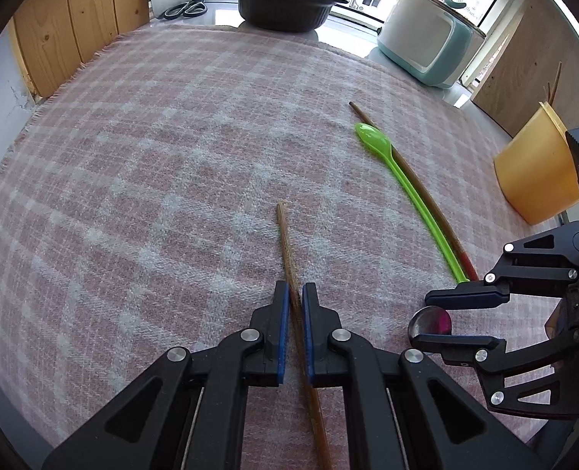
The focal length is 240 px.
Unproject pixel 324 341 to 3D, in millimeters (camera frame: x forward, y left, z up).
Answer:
(77, -12, -38)

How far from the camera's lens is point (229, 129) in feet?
0.536

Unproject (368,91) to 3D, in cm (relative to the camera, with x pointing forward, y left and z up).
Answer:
(22.3, -9.0, 16.4)

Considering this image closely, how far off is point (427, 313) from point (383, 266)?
44 millimetres

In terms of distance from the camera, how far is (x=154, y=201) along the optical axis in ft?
0.433

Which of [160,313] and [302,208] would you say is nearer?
[160,313]

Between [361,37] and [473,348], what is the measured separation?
50.0 cm

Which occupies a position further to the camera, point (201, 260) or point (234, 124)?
point (234, 124)

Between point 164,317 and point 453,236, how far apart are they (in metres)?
0.216

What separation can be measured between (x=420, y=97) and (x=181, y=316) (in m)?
0.366

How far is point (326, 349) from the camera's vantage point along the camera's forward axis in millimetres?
74

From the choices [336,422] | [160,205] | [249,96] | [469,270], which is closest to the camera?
[336,422]

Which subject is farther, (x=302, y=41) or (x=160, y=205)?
(x=302, y=41)

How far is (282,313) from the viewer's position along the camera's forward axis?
9.2 cm

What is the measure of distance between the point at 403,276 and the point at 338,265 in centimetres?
5.0

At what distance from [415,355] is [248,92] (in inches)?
8.79

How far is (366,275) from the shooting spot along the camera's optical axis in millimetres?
141

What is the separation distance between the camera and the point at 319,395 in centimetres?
10.9

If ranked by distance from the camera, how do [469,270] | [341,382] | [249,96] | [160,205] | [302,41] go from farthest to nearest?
[302,41]
[249,96]
[469,270]
[160,205]
[341,382]

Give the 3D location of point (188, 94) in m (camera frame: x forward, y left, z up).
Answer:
(0.172, 0.092, 0.127)

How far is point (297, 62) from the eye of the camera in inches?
8.67

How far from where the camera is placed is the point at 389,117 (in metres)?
0.210

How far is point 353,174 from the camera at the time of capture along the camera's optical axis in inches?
6.65
